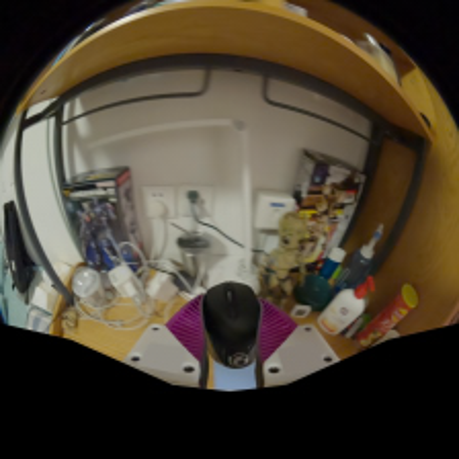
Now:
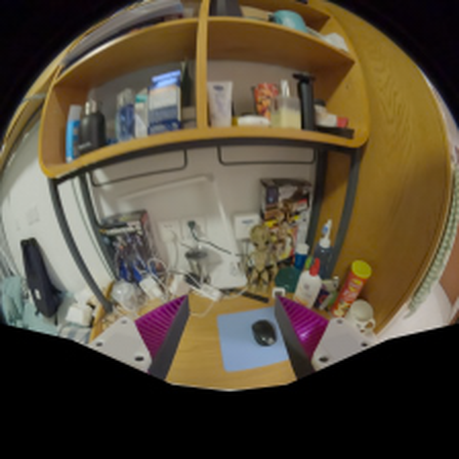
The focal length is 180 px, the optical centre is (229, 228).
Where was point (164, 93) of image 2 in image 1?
out of view
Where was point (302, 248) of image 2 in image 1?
[337, 254]
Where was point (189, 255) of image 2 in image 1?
[183, 241]
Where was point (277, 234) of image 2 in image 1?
[312, 230]
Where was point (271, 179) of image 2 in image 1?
[318, 153]
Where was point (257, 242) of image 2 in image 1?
[287, 238]
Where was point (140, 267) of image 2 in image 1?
[111, 250]
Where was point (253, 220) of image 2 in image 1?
[285, 204]
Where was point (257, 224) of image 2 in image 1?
[290, 211]
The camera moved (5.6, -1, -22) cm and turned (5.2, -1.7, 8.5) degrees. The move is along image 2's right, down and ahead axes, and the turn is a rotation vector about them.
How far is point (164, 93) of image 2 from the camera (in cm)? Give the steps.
Same point in image 1: out of view, so can't triangulate
Depth by eye ≈ 24.4 cm
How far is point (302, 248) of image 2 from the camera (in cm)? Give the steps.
Same point in image 1: (337, 254)
Lens distortion: too large to triangulate
Depth by eye ≈ 65.4 cm
